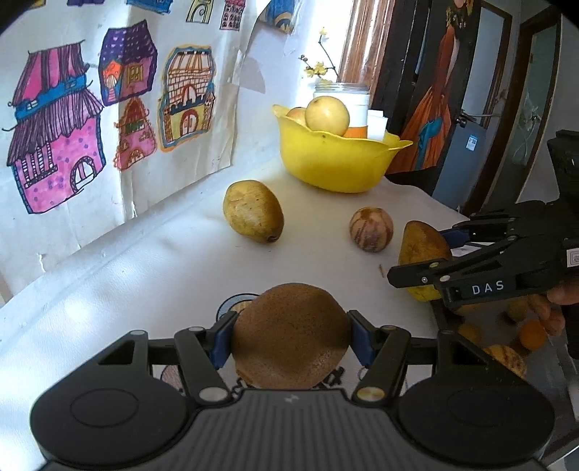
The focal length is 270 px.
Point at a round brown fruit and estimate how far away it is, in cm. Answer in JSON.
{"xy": [291, 335], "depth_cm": 11.0}
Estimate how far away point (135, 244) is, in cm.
22.3
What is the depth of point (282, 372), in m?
0.107
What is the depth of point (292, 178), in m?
0.398
